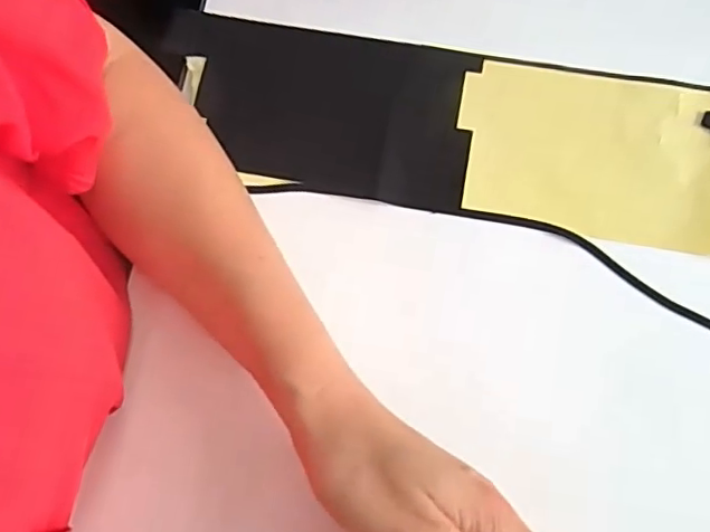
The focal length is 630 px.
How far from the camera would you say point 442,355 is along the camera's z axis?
41.2 cm

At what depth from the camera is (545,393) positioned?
396 mm

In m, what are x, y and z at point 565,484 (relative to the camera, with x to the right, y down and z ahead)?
(0.131, 0.137, 0.390)

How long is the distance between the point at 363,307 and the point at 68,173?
0.191 m

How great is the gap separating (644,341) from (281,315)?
21.5 cm

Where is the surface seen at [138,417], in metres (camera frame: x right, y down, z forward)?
(-0.117, 0.082, 0.345)

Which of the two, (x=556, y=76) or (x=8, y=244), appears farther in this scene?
(x=556, y=76)

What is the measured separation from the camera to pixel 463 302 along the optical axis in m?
0.398

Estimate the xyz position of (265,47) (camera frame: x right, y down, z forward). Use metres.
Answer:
(-0.057, -0.140, 0.407)

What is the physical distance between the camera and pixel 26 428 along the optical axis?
0.230 m

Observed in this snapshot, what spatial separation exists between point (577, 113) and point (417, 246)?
0.126 m

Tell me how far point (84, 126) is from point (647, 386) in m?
0.328

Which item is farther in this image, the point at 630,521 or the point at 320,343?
the point at 630,521

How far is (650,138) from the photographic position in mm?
373

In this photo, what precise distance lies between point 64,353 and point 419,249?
0.698ft

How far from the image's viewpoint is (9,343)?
0.217 metres

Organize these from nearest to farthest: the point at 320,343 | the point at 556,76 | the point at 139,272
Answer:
1. the point at 320,343
2. the point at 139,272
3. the point at 556,76

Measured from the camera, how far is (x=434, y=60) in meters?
0.394

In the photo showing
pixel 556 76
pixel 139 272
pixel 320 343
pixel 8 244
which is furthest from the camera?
pixel 556 76

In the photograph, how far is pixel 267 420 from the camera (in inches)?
13.56

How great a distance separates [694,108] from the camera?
1.232 feet

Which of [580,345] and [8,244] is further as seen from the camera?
[580,345]

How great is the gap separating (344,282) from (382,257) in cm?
3.1
